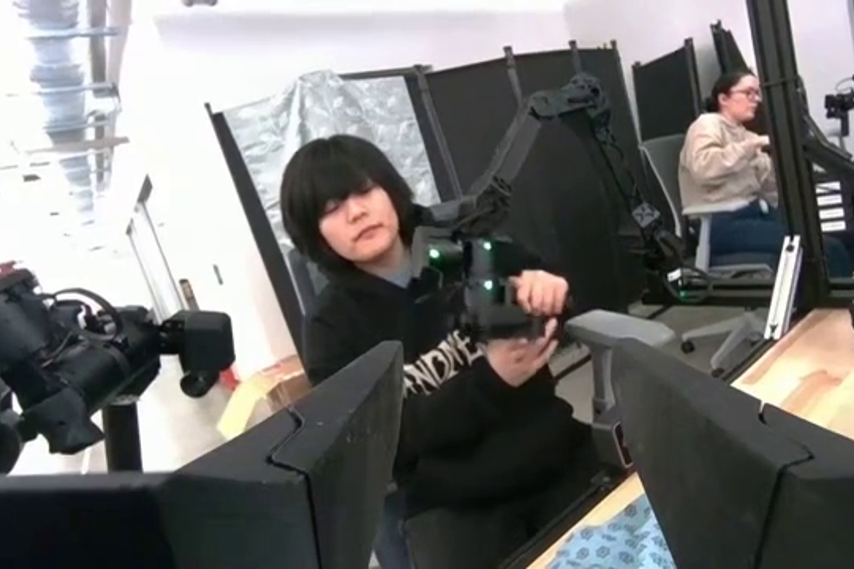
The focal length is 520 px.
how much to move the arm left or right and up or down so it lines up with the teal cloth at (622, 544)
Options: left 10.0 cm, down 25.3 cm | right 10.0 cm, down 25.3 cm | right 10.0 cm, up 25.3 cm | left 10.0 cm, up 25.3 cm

right 10.0 cm, down 25.3 cm

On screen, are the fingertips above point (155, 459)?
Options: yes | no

yes

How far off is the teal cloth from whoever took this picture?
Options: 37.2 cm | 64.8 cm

37.2 cm

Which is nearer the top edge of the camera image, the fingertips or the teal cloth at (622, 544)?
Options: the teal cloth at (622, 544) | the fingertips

the fingertips

